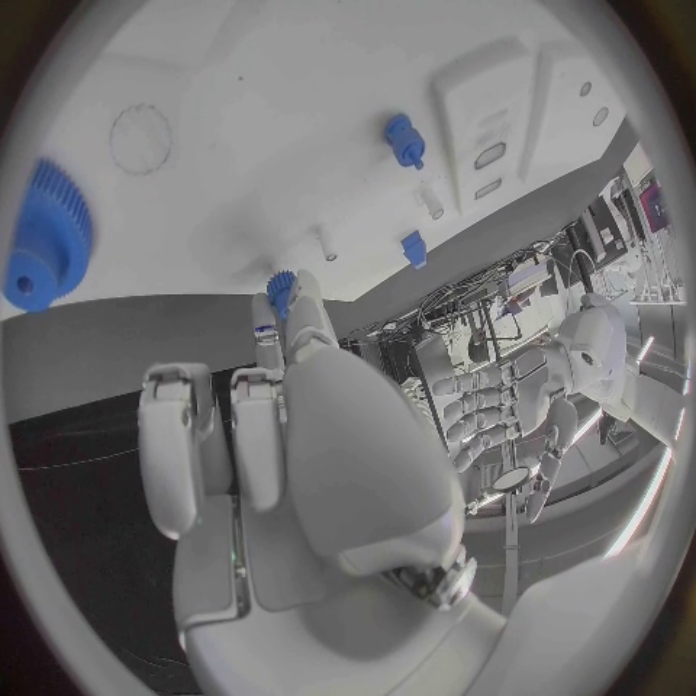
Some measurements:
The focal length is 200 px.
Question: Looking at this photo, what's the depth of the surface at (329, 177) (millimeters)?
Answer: About 81 millimeters

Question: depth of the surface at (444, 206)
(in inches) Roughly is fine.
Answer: About 5 inches

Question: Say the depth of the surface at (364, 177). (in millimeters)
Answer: About 88 millimeters

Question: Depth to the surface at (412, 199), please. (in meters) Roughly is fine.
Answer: About 0.12 meters

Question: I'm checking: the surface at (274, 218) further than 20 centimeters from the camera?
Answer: No

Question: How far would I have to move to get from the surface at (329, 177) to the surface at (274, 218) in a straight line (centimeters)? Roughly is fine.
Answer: About 3 centimeters

